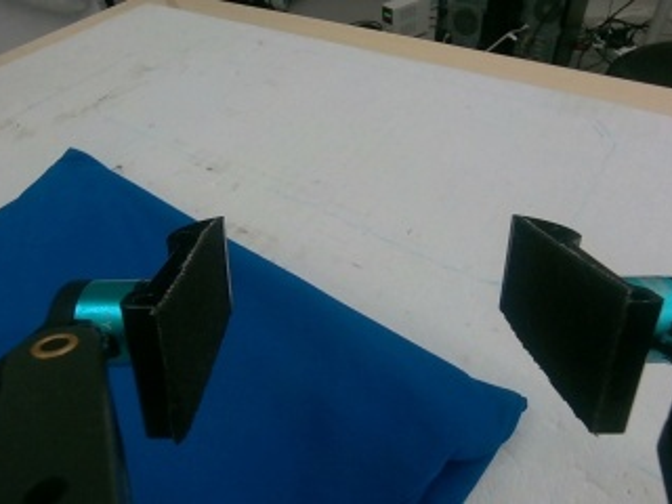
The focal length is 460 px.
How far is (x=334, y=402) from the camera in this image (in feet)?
0.642

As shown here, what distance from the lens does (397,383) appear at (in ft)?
0.644

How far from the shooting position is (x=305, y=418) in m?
0.192

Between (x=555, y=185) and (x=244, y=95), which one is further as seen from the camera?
(x=244, y=95)

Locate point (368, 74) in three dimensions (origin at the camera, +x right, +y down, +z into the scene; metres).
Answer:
(0.028, -0.156, 0.402)

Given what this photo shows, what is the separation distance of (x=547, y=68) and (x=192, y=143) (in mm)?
300

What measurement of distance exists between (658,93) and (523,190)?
161 millimetres

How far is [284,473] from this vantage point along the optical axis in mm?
178

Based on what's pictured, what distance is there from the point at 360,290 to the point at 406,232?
5.0cm

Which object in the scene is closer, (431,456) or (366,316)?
(431,456)

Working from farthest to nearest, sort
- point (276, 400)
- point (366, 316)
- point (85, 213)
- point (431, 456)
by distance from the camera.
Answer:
1. point (85, 213)
2. point (366, 316)
3. point (276, 400)
4. point (431, 456)

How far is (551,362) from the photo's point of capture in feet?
0.304

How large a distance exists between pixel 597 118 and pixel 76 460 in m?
0.367

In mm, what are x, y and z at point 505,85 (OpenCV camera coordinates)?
(135, -133, 368)

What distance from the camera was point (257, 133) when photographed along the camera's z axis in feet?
1.163

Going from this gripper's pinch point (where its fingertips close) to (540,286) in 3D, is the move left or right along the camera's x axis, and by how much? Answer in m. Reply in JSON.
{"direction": "right", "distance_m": 0.037}

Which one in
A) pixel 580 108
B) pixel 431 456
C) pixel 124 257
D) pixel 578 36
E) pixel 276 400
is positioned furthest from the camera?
pixel 578 36

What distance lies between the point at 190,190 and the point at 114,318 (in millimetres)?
252

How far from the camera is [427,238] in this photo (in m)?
0.263

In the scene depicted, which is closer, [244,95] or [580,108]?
[580,108]

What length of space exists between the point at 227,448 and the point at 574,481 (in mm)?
134

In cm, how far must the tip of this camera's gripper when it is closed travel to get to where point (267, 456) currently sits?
10.8

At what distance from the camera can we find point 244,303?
9.31 inches

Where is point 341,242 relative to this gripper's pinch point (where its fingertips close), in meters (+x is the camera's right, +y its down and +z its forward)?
(-0.002, -0.012, 0.154)

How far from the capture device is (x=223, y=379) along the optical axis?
207mm

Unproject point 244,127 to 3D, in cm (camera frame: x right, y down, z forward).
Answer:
(-7.3, -10.0, 36.3)

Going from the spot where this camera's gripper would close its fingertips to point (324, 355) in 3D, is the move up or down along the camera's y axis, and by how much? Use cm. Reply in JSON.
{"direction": "down", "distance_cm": 4.2}
